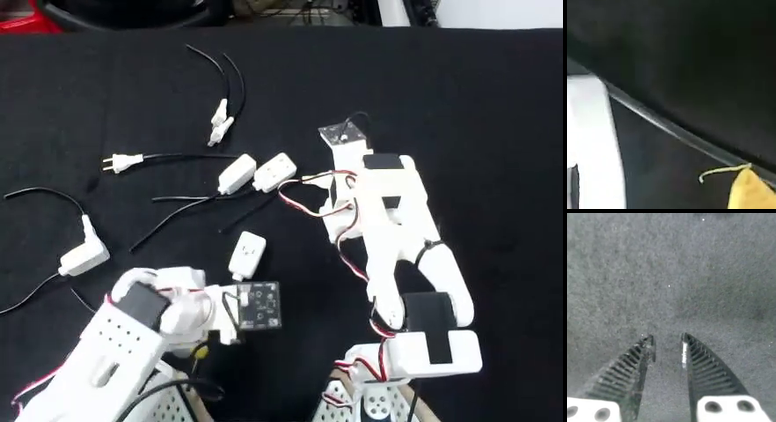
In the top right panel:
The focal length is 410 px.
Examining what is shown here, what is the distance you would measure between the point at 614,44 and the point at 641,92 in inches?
0.84

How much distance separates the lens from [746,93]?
160 mm

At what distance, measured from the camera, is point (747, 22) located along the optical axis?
5.98 inches

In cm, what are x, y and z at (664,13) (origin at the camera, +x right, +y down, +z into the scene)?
(-0.3, -3.2, 15.1)

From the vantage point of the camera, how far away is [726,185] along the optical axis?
0.169 metres

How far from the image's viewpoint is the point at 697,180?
0.557ft

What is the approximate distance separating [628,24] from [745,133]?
6.1cm

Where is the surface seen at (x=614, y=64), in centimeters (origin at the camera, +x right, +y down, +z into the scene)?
(-2.2, -1.6, 16.2)

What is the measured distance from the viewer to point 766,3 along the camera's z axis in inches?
5.89

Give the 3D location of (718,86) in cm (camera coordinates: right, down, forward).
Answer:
(1.7, -0.7, 16.0)

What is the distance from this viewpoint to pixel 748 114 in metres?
0.162

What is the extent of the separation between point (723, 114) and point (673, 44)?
3.4cm

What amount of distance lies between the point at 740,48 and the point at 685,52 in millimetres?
19

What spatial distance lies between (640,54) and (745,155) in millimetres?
57

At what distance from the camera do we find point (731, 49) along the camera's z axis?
0.510ft

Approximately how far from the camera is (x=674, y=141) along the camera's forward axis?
0.167 meters

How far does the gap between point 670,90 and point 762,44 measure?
3.6 centimetres

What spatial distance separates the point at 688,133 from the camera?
164mm
